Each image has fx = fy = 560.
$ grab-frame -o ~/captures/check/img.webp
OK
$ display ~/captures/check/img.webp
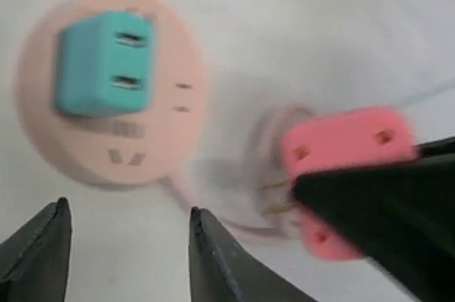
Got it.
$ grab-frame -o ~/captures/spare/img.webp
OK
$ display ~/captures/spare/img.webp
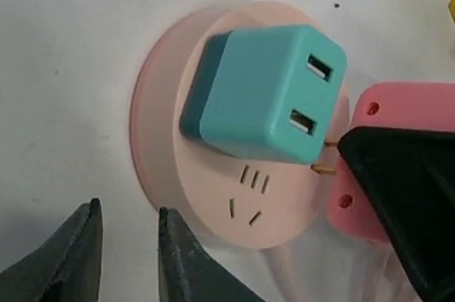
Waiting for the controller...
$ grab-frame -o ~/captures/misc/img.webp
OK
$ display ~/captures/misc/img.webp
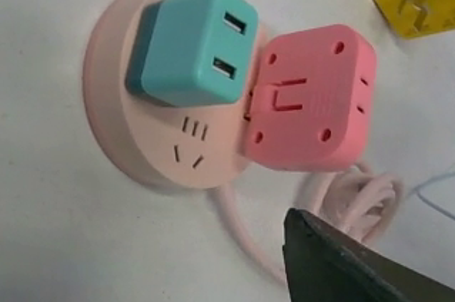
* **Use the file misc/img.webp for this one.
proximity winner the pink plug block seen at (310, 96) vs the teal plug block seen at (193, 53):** the teal plug block
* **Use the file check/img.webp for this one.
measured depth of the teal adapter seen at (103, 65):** 22.3 cm
